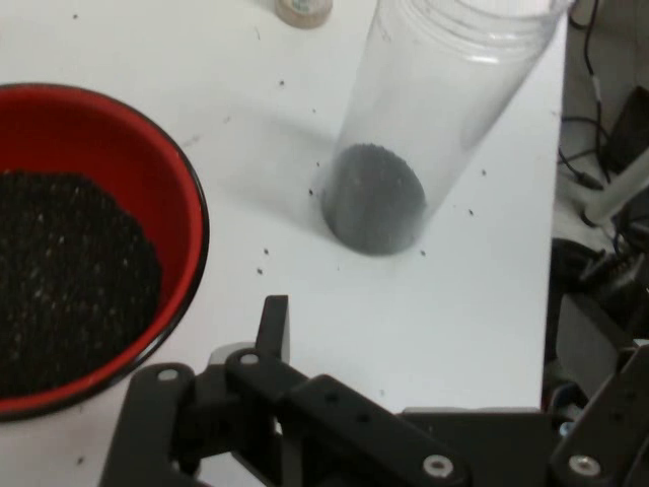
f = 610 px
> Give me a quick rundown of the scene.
A red bowl with a black rim, holding dark granules, sits on the left of a white table, and a clear container with some dark material at the bottom stands to its right. Loose dark bits are scattered on the tabletop and part of a small round container shows at the top edge. Black gripper parts fill the bottom of the frame, with cables on the floor at the right.
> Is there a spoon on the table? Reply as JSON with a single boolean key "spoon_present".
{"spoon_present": false}
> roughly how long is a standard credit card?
A standard credit card is about 8.6 cm long.
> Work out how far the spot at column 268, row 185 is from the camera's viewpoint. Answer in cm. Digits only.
36.1
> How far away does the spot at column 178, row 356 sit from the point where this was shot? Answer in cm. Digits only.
31.1
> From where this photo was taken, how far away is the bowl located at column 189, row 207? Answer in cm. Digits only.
28.0
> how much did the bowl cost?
Can't tell from a photo.
